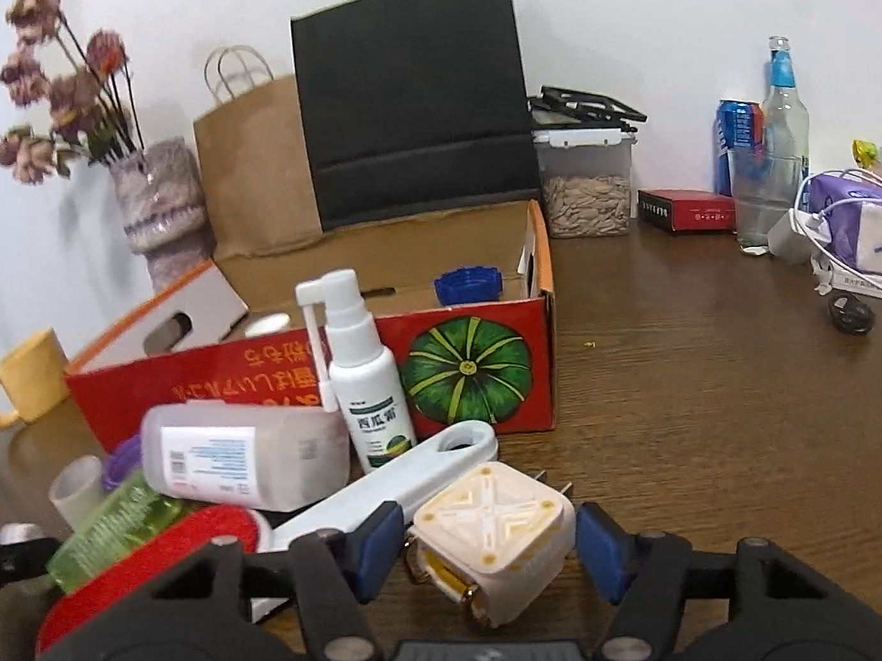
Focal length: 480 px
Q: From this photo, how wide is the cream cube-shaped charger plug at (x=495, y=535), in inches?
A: Probably around 1.7 in.
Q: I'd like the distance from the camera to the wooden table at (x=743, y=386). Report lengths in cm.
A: It's roughly 24.0 cm from the lens.
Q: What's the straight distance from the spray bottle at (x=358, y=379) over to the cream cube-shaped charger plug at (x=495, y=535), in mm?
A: That's roughly 93 mm.
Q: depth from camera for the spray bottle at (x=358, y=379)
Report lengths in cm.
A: It's 18.4 cm away.
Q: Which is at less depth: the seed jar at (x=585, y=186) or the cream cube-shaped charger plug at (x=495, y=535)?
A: The closer one is the cream cube-shaped charger plug.
